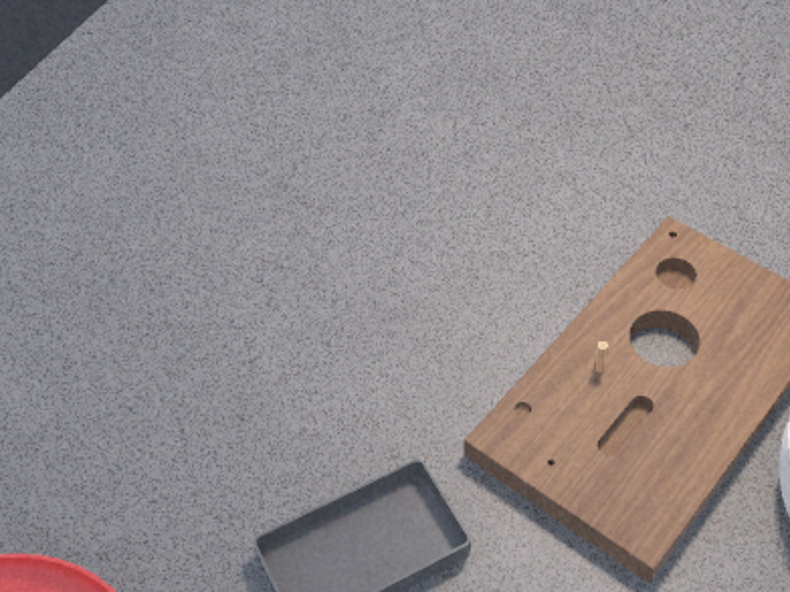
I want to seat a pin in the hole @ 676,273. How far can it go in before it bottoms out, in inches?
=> 0.4
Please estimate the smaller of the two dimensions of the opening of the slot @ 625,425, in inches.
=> 0.5
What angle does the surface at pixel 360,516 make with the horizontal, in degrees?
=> 1
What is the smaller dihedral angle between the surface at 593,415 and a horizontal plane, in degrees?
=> 0
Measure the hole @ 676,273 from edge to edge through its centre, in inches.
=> 1.0
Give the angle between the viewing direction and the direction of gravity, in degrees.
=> 39
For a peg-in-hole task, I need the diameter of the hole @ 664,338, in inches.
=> 1.6
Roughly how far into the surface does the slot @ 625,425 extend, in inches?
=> 0.3
